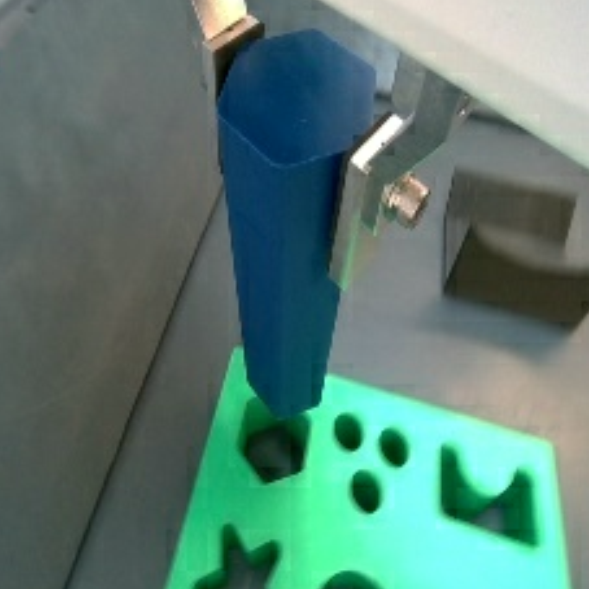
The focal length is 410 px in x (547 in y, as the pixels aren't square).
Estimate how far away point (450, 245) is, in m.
0.411
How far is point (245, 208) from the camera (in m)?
0.141
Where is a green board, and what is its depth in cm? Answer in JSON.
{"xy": [393, 502], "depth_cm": 26.3}
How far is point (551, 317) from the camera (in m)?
0.373
